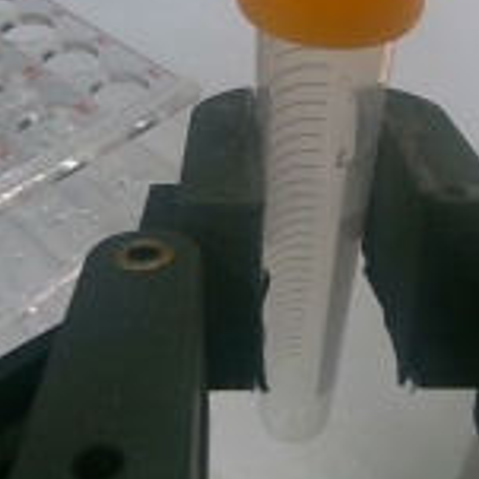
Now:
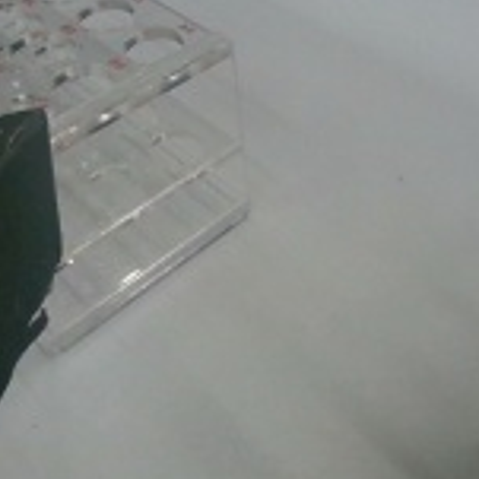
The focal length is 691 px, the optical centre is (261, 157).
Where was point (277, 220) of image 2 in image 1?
hidden
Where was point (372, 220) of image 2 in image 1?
hidden
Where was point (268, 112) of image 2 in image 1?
hidden
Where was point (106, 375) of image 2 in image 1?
hidden
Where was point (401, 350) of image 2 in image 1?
[366, 393]
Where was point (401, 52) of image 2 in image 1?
hidden
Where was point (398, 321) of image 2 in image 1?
[362, 364]
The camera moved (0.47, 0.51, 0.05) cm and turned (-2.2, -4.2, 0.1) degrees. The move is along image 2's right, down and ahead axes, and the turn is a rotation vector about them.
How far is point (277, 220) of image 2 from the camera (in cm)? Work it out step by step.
In image 1: hidden, so can't triangulate
Depth by eye ≈ 23.6 cm
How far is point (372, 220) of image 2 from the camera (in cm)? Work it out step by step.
In image 1: hidden, so can't triangulate
Depth by eye ≈ 23.4 cm
